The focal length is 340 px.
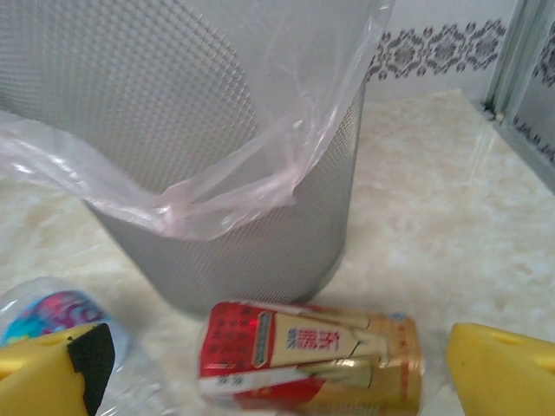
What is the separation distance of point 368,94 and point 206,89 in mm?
496

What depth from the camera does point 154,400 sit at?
0.260 m

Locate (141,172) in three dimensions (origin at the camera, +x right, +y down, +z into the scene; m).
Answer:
(-0.054, -0.016, 0.135)

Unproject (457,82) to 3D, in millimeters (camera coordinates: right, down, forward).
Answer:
(287, -206, 539)

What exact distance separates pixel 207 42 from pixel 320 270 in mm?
218

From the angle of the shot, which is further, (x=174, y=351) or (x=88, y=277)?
(x=88, y=277)

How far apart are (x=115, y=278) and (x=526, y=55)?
0.614 m

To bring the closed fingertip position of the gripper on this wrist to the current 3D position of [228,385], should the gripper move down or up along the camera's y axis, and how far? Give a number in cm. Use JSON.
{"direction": "down", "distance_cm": 7.1}

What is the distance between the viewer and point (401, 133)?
48.3cm

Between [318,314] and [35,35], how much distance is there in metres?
0.204

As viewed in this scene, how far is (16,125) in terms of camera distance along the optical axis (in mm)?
123

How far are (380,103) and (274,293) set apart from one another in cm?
41.2

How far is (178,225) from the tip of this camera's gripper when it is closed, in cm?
7.5

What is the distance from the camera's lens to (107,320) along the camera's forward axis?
10.05 inches

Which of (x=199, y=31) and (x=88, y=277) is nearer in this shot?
(x=199, y=31)

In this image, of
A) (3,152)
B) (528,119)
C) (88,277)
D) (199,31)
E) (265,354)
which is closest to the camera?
(199,31)

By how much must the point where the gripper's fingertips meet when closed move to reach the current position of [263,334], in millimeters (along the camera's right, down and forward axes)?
(-10, 44, 127)

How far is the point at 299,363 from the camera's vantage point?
0.206 metres

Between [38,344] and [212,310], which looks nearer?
[38,344]

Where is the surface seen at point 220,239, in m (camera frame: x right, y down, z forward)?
(-0.034, 0.017, 0.204)

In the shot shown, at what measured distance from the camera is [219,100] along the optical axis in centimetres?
11.7

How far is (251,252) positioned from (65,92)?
0.138m

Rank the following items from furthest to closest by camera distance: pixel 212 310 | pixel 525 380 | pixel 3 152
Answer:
pixel 212 310
pixel 3 152
pixel 525 380

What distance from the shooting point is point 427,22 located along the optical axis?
0.480m

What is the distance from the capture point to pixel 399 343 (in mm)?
208

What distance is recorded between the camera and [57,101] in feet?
0.371

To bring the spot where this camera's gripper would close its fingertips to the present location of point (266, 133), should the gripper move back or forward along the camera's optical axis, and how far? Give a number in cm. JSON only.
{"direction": "forward", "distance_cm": 3.7}
